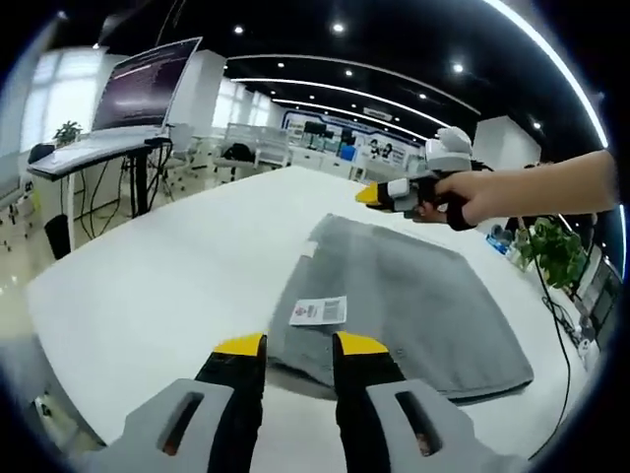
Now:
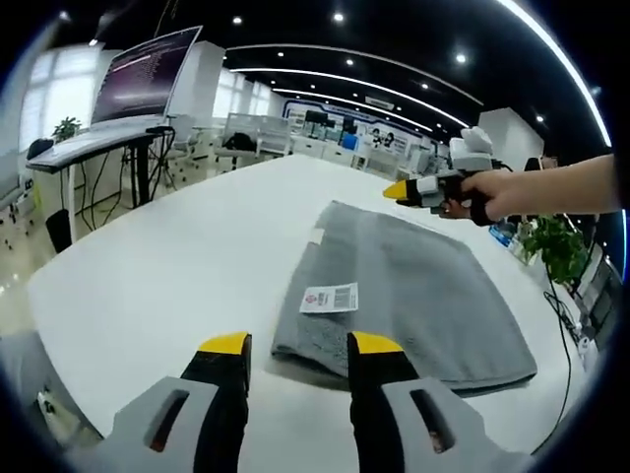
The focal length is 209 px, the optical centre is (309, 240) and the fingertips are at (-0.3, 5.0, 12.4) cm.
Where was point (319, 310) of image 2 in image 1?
[308, 322]
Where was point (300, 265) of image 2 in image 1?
[292, 278]
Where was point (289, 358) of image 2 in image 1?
[278, 368]
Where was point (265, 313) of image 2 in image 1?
[256, 324]
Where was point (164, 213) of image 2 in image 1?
[163, 222]
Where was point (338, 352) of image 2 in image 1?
[325, 363]
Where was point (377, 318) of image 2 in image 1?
[366, 330]
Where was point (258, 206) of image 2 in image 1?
[253, 218]
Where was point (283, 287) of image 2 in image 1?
[274, 300]
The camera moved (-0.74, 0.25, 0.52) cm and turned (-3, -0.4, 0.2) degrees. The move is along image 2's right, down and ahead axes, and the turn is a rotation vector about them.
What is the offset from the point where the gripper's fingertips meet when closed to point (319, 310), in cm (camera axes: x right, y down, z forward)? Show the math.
Match in image 1: (308, 322)
Lens distortion: small
Corrected for the turn = (308, 322) rotated by (3, 0.4, -0.2) degrees = (310, 310)
Disparity in x = 310 - 319 = -9 px, too small to triangulate
Estimated depth: about 17.8 cm
Right of the camera: about 0.9 cm
Down from the camera: about 6.2 cm
Offset = (right, down, depth) - fingertips = (0.9, 6.2, 17.8) - (-0.3, 5.0, 12.4) = (1.2, 1.2, 5.4) cm
If I closed now, would that point be between the fingertips? no
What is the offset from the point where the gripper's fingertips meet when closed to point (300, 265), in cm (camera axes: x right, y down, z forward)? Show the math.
Match in image 1: (292, 278)
Lens distortion: small
Corrected for the turn = (292, 278) rotated by (3, 0.4, -0.2) degrees = (294, 267)
Disparity in x = 294 - 300 = -6 px, too small to triangulate
Estimated depth: about 23.0 cm
Right of the camera = (x - centre x) * depth / focal length = (300 - 309) * 23.0 / 209 = -1.0 cm
Down from the camera = (y - centre y) * depth / focal length = (265 - 240) * 23.0 / 209 = 2.8 cm
Offset = (right, down, depth) - fingertips = (-1.0, 2.8, 23.0) - (-0.3, 5.0, 12.4) = (-0.7, -2.2, 10.6) cm
If I closed now, would that point be between the fingertips? no
